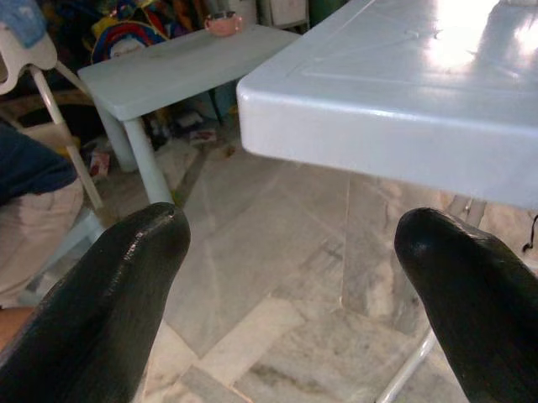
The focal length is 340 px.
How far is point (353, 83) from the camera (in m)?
0.20
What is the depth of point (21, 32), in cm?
108.0
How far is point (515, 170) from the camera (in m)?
0.15
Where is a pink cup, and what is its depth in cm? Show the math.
Location: (223, 23)
Edge pixels: (204, 23), (241, 23)
Apparent span = 241 - 204 = 37 px
True span: about 15.2 cm
Distance from the camera = focal length * true span / apparent span = 340 * 15.2 / 37 = 139.7 cm
